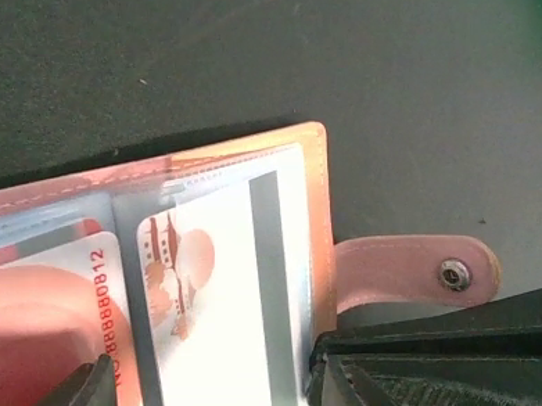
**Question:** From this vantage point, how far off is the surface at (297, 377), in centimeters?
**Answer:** I'd say 14.8cm.

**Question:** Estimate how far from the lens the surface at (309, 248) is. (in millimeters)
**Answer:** 151mm from the camera.

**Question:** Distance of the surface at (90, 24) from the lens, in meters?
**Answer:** It's 0.102m away.

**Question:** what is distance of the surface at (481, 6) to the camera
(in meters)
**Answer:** Roughly 0.254m from the viewpoint.

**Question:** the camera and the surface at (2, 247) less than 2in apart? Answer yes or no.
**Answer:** no

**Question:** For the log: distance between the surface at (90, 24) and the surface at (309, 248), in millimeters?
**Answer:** About 82mm.

